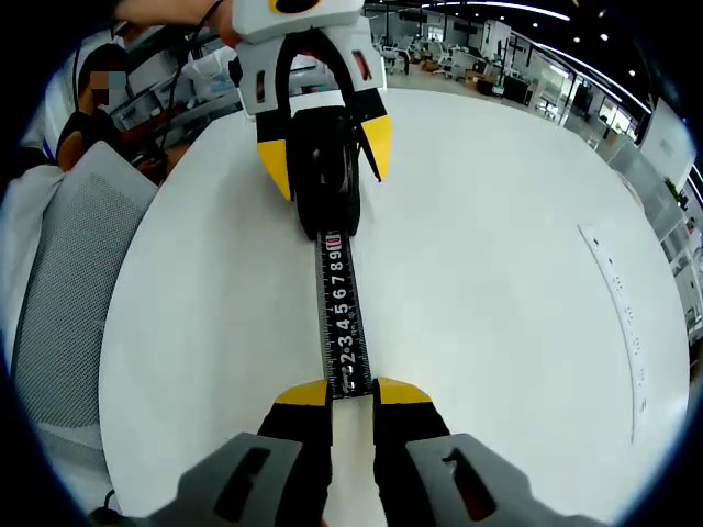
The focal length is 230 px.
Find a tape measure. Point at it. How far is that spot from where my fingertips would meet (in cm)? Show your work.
Where the fingertips would meet: at (362, 377), depth ≈ 12.5 cm
Tape measure: at (347, 370), depth ≈ 11.6 cm
Forward = object depth − fingertip depth = 11.6 − 12.5 = -0.9 cm
Right of the fingertips ≈ -0.9 cm
Down from the fingertips ≈ -0.9 cm
Total distance = √(forward² + right² + down²) = √((-0.9)² + (-0.9)² + (-0.9)²) = 1.6 cm
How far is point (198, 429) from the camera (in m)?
0.104
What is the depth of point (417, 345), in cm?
13.6
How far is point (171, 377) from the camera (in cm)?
12.1
